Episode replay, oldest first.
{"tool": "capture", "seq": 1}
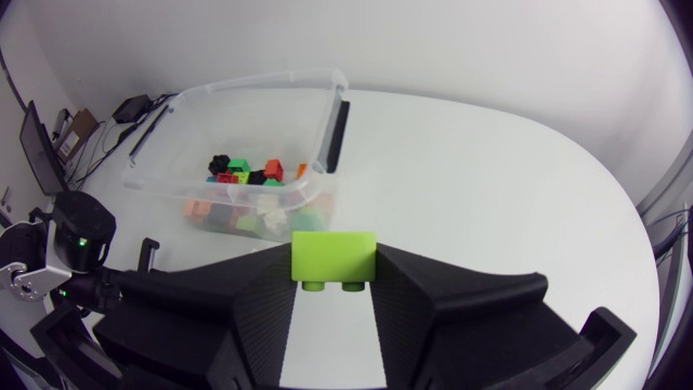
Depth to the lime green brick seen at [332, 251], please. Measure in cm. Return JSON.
{"result_cm": 8.8}
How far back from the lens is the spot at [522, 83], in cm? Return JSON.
{"result_cm": 38.7}
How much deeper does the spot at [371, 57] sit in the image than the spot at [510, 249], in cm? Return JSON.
{"result_cm": 20.1}
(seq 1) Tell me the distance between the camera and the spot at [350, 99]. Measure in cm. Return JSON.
{"result_cm": 52.8}
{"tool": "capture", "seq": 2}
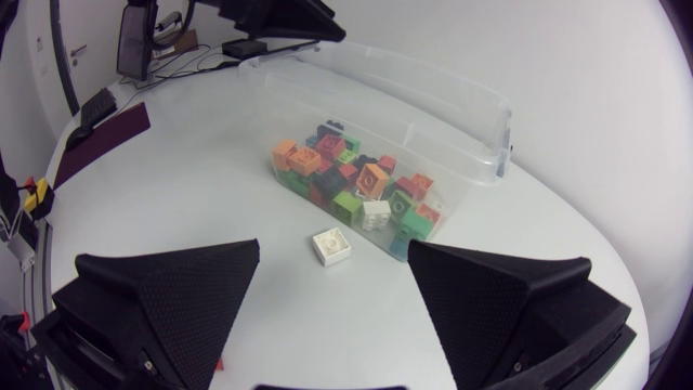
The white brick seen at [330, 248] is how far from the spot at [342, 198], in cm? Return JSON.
{"result_cm": 5.7}
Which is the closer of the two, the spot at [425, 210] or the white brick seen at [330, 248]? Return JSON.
{"result": "spot at [425, 210]"}
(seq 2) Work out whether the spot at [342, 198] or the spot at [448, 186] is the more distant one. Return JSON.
{"result": "spot at [342, 198]"}
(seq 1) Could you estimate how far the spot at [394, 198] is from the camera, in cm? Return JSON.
{"result_cm": 36.3}
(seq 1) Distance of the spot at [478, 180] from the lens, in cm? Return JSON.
{"result_cm": 35.7}
